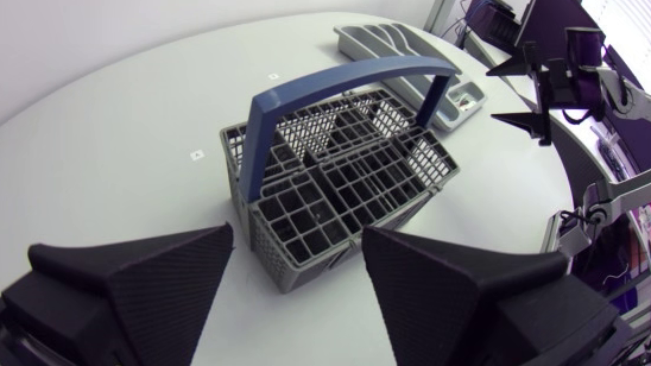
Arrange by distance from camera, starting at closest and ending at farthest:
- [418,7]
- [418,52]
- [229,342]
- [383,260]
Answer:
[383,260], [229,342], [418,52], [418,7]

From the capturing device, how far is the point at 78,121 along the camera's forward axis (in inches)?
12.82

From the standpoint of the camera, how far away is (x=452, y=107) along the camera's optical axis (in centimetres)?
52.3

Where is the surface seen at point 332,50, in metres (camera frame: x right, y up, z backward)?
(0.021, 0.321, -0.601)

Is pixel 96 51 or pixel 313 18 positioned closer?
pixel 96 51

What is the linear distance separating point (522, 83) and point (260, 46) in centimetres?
109.6

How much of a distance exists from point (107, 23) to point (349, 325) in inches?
27.79

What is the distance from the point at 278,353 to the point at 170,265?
0.242 meters

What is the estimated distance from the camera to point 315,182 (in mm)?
225

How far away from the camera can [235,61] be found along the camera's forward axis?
0.500 m

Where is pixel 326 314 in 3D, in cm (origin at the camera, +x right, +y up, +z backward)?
(0.3, -14.8, -27.7)

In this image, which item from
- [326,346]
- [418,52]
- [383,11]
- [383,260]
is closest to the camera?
[383,260]

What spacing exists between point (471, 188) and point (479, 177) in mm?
45

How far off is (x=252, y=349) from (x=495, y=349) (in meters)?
0.267

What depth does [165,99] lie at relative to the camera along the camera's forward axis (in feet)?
1.312

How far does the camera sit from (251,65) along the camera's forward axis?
0.499 meters

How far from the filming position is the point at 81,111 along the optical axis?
0.338 m

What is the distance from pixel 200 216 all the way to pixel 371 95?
261mm

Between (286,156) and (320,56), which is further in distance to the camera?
(320,56)

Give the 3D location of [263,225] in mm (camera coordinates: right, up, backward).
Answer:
(-48, -33, -205)

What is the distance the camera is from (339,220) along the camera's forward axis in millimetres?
216

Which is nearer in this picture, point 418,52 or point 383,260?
point 383,260

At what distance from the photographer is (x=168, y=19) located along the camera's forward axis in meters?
0.465
